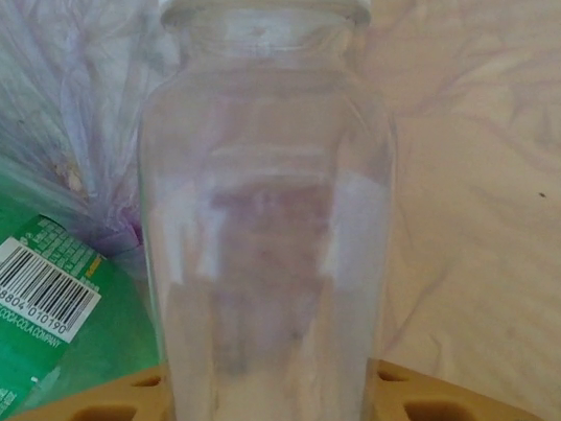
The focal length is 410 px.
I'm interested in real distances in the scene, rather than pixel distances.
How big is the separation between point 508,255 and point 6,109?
204mm

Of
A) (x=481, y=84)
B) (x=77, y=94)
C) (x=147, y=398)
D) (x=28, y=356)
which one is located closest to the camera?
(x=147, y=398)

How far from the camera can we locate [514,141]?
182 mm

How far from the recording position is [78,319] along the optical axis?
12.0 centimetres

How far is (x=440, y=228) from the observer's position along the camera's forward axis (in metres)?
0.189

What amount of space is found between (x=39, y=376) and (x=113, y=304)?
1.19 inches

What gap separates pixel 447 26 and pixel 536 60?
4.2cm

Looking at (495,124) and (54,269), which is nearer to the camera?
(54,269)

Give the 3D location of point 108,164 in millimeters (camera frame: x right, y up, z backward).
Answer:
(-67, 18, -158)

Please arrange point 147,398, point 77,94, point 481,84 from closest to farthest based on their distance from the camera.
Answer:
point 147,398
point 77,94
point 481,84

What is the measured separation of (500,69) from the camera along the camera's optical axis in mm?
171

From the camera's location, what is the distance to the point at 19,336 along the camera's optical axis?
108mm

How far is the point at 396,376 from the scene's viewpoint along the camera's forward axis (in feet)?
0.265

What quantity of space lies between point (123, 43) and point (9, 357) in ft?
0.356

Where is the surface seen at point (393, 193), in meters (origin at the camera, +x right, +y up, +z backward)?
(0.049, 0.007, -0.183)

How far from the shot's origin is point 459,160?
0.595 feet

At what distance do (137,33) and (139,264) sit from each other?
85 millimetres

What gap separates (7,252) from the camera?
0.367ft

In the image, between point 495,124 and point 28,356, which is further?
point 495,124

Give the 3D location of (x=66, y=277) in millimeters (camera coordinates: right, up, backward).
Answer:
(-66, -21, -122)

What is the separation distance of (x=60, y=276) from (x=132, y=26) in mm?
85

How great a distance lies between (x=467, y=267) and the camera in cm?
18.5

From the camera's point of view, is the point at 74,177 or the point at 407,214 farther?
the point at 407,214
